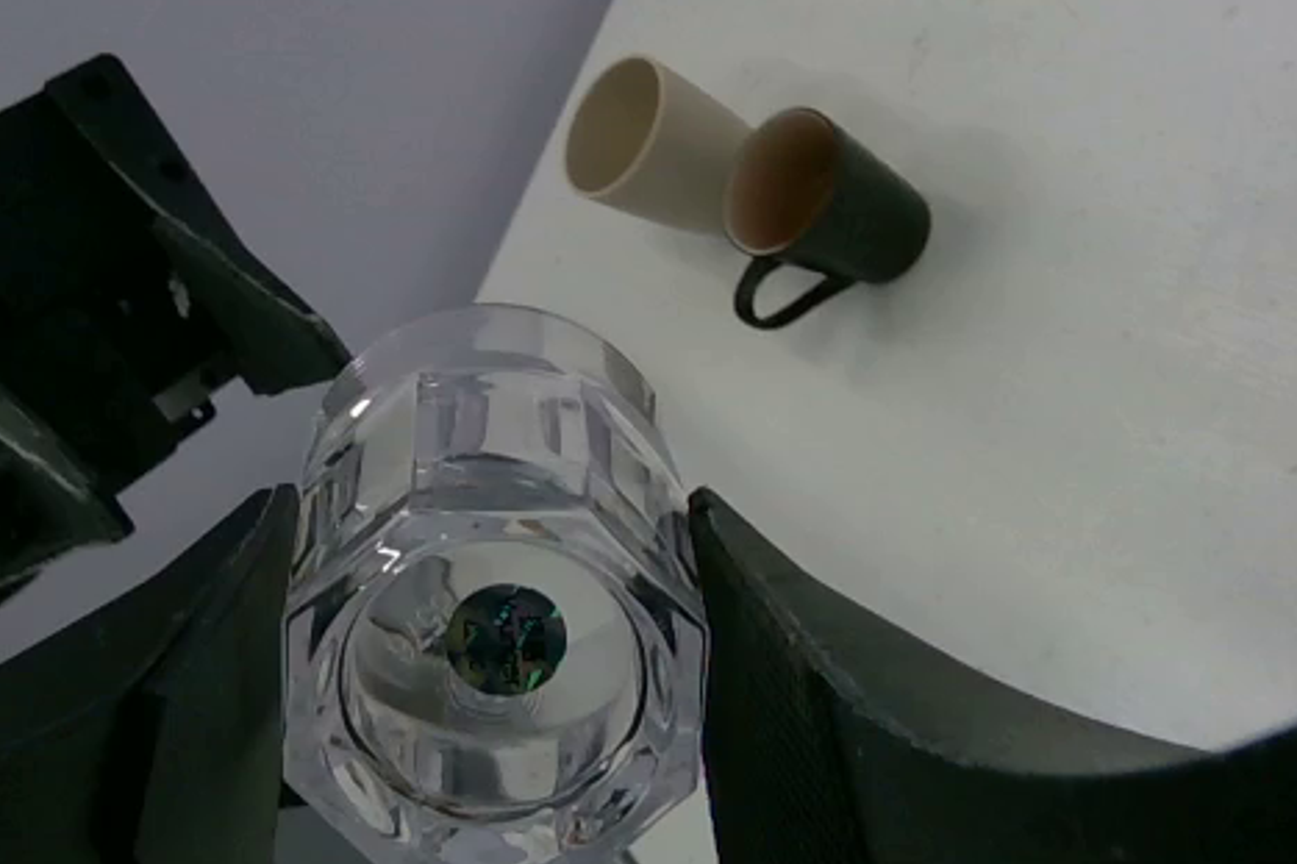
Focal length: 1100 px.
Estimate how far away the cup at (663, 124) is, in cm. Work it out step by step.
Real size ≈ 7.3 cm
Edge pixels: (633, 215), (680, 75)
Size in the image = √((680 − 633)² + (215 − 75)²) = 148 px
Distance from the camera = focal length × real size ÷ size in the image = 1100 × 7.3 ÷ 148 = 54.3 cm
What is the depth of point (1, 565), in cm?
25.7
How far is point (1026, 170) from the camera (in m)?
0.472
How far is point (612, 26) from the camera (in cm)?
78.5
